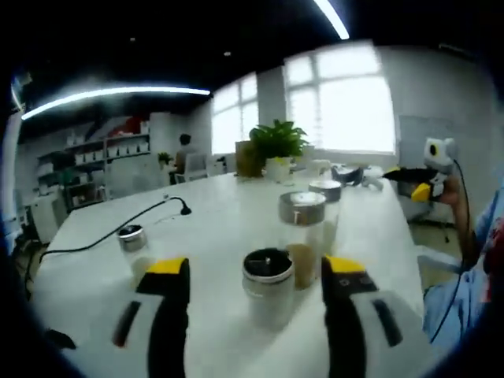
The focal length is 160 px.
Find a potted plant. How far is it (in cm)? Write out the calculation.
Pixel: (279, 142)
Edges: (257, 158), (303, 139)
Size in the image = √((303 - 257)² + (158 - 139)²) = 50 px
Real size ≈ 31.1 cm
Depth = focal length · real size / size in the image = 160 · 31.1 / 50 = 99.5 cm
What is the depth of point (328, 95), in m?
2.080
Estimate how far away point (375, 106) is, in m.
1.632
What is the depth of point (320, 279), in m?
0.196
